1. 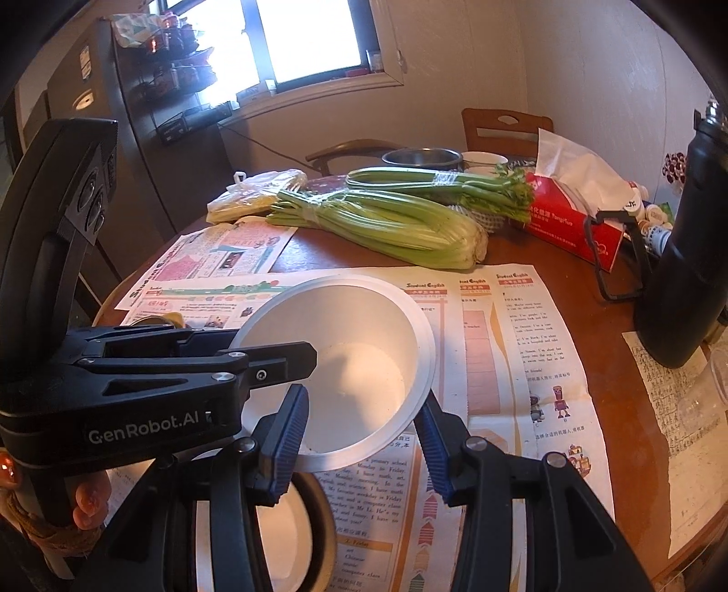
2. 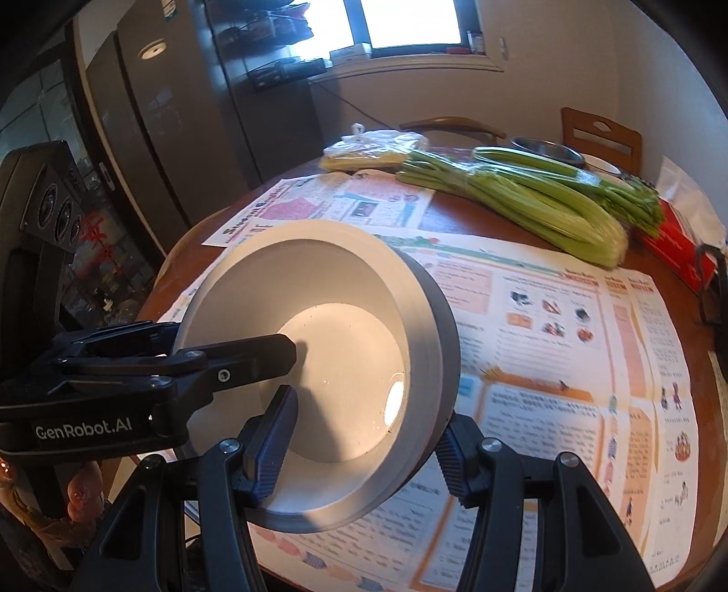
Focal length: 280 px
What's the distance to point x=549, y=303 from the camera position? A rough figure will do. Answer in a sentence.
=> The depth is 233mm.
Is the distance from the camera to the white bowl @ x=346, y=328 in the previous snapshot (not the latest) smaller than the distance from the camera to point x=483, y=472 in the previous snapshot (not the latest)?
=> No.
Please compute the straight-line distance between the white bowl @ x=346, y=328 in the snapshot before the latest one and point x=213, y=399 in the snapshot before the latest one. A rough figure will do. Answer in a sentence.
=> My estimate is 110mm.
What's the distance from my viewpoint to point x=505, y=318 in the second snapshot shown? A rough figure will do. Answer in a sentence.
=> The camera is 230mm from point x=505, y=318 in the second snapshot shown.
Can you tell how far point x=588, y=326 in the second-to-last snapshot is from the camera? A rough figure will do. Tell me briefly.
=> Depth: 223mm.
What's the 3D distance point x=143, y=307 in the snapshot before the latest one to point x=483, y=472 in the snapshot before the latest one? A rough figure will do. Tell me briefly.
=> Looks like 527mm.
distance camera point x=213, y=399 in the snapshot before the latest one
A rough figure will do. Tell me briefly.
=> Roughly 64mm.
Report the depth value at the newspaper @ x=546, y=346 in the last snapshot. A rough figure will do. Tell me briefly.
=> Maybe 203mm.
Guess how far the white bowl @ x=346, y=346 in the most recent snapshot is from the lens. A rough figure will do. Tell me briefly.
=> 122mm.
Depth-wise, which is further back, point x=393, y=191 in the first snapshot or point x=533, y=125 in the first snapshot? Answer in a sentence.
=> I think point x=533, y=125 in the first snapshot.
